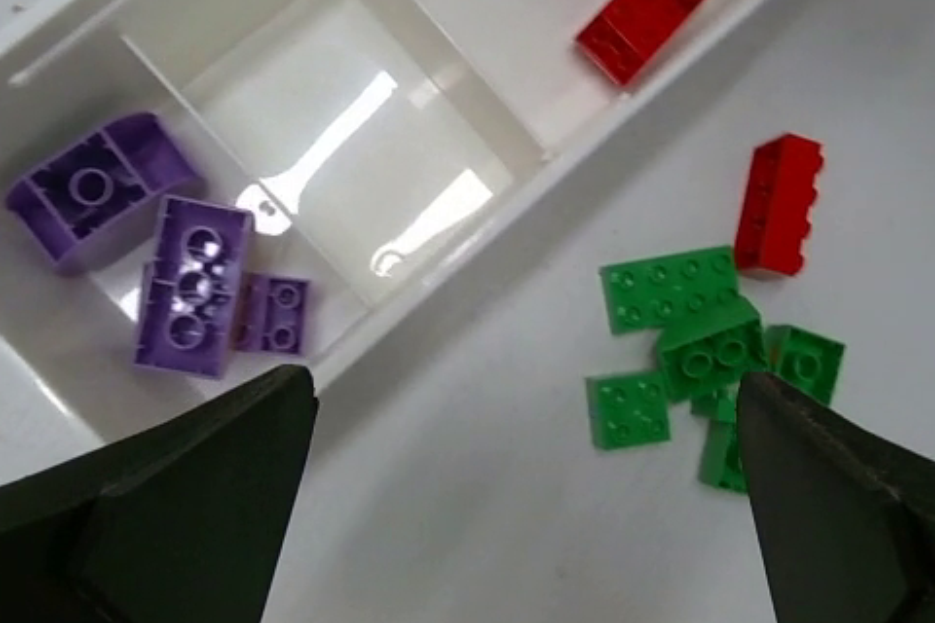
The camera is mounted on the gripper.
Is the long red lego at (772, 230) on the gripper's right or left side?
right
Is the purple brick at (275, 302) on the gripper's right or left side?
left
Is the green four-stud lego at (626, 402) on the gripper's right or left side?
right
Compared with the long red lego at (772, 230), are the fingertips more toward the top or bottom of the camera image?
bottom
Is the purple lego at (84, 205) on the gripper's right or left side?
left
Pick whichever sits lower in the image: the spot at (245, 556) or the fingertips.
the spot at (245, 556)
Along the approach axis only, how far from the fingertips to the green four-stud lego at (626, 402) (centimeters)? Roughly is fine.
approximately 10cm
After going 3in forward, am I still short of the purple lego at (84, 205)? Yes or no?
yes
